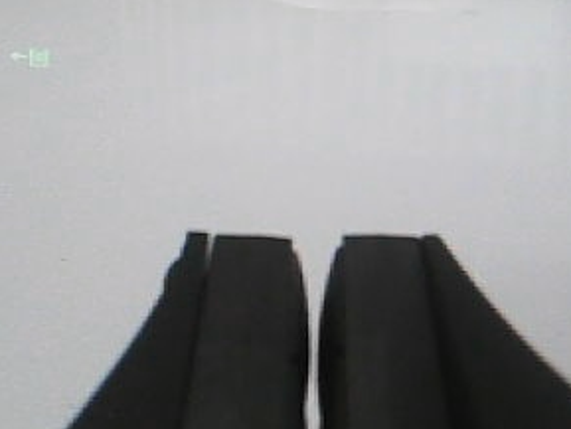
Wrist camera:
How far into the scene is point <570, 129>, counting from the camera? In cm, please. 60
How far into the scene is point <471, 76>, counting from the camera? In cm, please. 67
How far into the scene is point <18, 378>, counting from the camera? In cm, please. 41
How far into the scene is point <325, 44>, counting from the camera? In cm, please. 72
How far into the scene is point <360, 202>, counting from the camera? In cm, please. 52
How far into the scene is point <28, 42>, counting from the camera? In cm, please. 71
